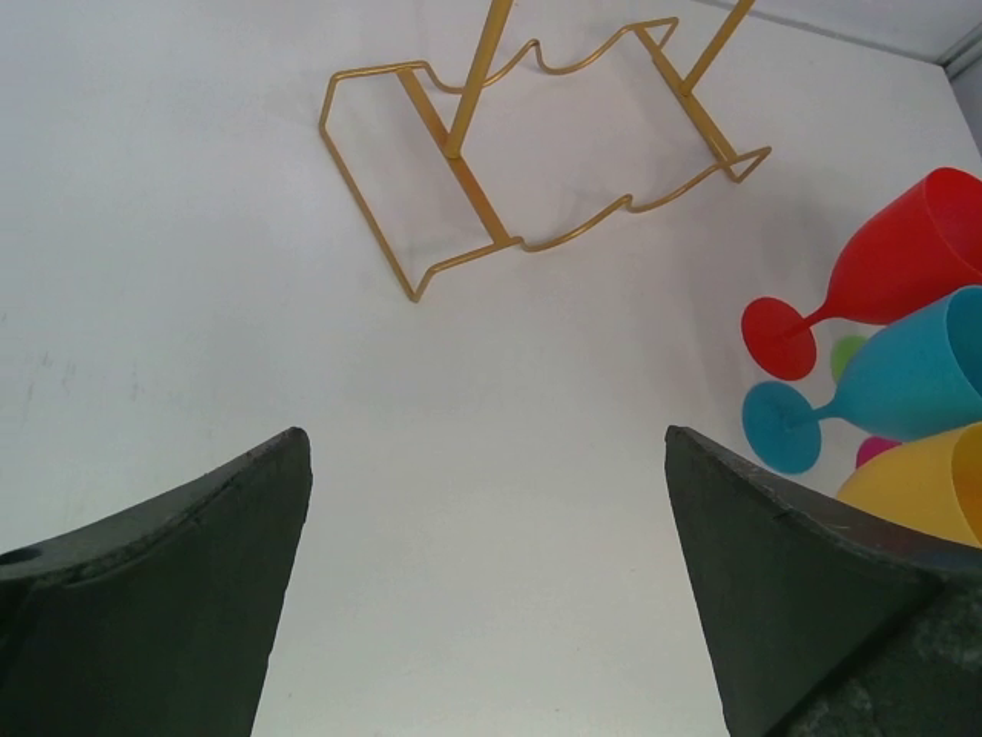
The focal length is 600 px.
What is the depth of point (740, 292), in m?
0.500
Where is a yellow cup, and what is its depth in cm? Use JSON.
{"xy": [922, 484], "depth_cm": 28.7}
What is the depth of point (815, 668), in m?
0.081
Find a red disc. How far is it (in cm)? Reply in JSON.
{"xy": [786, 352], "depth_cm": 49.1}
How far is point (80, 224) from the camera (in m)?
0.348
